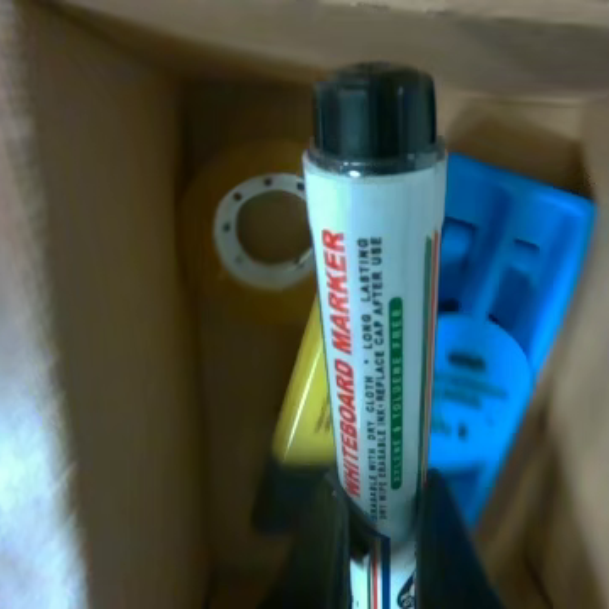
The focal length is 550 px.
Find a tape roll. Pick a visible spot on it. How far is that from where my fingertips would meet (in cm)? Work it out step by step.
Where the fingertips would meet: pixel (384, 504), depth ≈ 9.5 cm
Tape roll: pixel (261, 285), depth ≈ 17.2 cm
Forward = object depth - fingertip depth = 17.2 - 9.5 = 7.7 cm
Right of the fingertips ≈ -3.9 cm
Down from the fingertips ≈ -4.0 cm
Total distance = √(forward² + right² + down²) = √(7.7² + (-3.9)² + (-4.0)²) = 9.5 cm
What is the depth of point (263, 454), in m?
0.206
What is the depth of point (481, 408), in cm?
17.8
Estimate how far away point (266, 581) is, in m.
0.221
